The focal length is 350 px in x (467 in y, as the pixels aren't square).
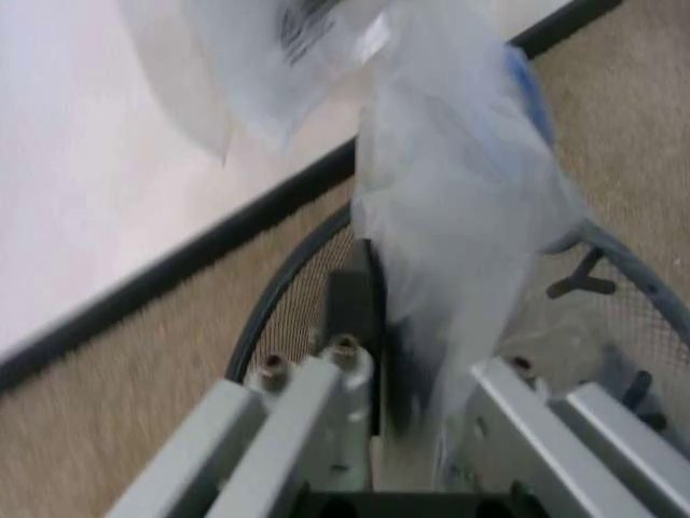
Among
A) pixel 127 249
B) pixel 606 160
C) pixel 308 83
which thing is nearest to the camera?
pixel 308 83

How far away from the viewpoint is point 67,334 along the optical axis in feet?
1.393

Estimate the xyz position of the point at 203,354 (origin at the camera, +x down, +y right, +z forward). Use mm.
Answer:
(86, -176, 437)

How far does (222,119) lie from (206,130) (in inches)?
0.52

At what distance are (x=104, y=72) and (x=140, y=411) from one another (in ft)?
0.964

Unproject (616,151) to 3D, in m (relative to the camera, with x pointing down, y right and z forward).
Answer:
(-0.124, 0.405, 0.522)

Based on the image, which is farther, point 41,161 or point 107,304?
point 107,304

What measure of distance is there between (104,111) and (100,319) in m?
0.236

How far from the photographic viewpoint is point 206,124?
0.785ft

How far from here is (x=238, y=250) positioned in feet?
1.559

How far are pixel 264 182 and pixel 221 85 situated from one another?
0.642 ft

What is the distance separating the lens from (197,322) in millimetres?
450

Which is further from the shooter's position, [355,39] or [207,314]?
[207,314]

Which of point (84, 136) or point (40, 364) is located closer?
point (84, 136)

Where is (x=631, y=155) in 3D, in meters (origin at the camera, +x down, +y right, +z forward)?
(-0.118, 0.424, 0.518)

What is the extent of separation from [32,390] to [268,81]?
437 millimetres

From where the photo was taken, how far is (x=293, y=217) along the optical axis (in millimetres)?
486

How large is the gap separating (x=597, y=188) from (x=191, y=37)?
0.545 m

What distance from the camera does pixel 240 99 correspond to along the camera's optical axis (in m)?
0.249

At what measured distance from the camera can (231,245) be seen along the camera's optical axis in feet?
1.525

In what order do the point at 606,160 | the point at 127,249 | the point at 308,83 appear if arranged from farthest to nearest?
the point at 606,160, the point at 127,249, the point at 308,83

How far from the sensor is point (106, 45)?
259 millimetres

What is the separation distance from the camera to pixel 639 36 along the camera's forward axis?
580mm
